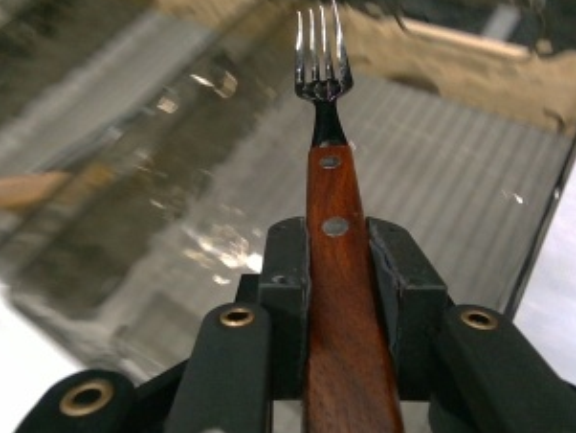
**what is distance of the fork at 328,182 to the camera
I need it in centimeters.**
11.2cm

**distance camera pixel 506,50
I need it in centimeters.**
26.8cm

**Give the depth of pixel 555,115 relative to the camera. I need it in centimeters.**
24.5cm

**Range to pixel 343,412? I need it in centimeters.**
6.3cm

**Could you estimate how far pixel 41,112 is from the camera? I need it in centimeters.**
32.2cm

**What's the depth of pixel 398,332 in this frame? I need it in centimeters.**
7.2cm

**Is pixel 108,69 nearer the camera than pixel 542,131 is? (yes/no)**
No

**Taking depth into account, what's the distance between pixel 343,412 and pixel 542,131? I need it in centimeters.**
24.7cm

